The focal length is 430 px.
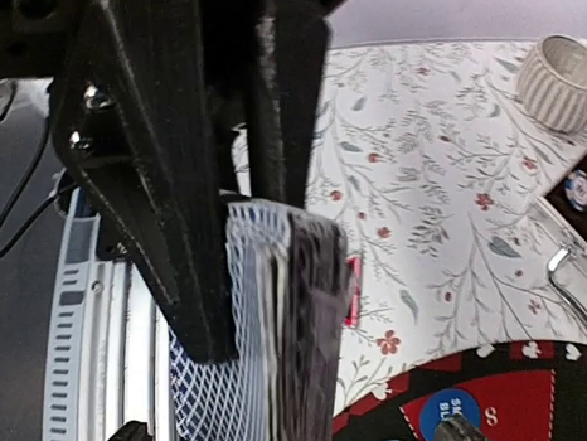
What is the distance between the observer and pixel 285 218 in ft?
0.23

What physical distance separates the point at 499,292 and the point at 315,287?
1.045ft

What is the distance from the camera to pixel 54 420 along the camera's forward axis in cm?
31.6

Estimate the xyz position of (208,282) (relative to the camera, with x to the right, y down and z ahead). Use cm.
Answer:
(-1.7, 1.2, 8.2)

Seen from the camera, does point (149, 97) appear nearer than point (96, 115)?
Yes

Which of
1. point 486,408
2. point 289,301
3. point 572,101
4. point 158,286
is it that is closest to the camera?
point 289,301

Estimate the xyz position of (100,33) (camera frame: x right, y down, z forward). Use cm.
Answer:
(-3.6, -3.5, 6.9)

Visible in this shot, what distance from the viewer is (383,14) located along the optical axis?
0.52 meters

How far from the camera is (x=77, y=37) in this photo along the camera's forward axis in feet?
0.25

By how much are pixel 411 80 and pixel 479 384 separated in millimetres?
330

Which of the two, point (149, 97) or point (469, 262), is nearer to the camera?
point (149, 97)

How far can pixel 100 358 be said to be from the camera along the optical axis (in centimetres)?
34.1

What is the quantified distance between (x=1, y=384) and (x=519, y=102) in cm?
62.6

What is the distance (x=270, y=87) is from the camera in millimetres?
88

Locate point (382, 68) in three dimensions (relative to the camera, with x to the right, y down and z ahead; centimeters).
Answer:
(10.4, -17.6, 47.2)

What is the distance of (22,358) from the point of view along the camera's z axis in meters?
0.35

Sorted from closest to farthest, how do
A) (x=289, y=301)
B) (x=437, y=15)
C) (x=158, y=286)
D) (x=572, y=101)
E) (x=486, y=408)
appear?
1. (x=289, y=301)
2. (x=158, y=286)
3. (x=486, y=408)
4. (x=572, y=101)
5. (x=437, y=15)

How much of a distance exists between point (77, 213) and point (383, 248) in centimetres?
31.3

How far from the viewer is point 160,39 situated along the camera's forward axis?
72 mm

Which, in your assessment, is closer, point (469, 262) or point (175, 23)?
point (175, 23)

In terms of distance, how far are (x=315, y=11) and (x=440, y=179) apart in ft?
1.07

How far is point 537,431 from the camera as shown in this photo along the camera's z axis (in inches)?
10.75

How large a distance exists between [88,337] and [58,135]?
0.30 metres
